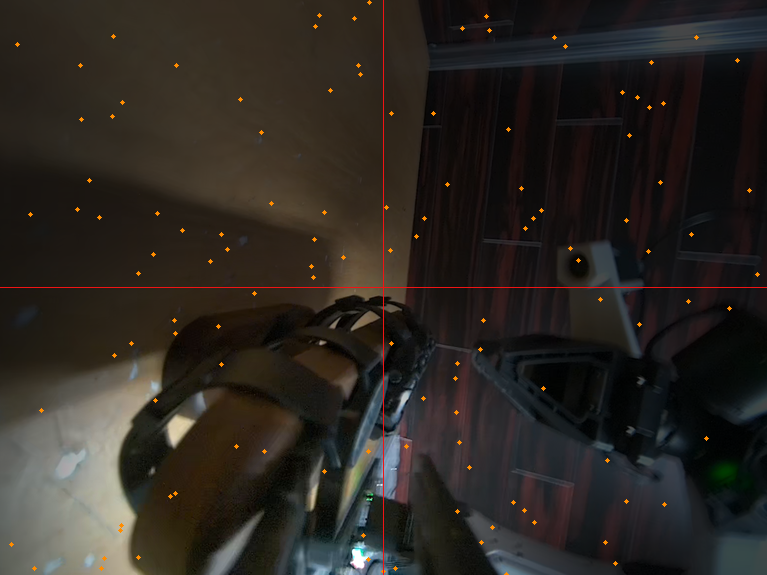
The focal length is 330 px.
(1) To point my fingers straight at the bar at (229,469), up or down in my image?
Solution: up
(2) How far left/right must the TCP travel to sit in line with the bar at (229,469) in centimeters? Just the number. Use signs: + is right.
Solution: -2.8
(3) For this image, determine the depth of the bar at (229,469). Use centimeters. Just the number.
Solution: 7.3
